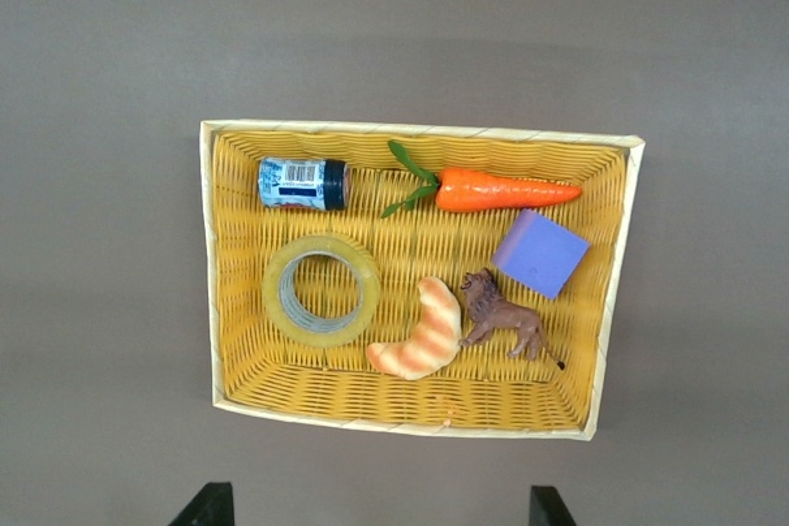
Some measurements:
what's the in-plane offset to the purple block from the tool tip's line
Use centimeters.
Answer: 12.2 cm right / 8.1 cm up
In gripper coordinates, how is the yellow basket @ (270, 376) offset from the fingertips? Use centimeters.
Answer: 14.6 cm left / 5.0 cm down / 37.2 cm forward
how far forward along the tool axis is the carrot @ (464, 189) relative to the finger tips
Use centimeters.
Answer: Approx. 32.3 cm
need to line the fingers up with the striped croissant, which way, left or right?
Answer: Right
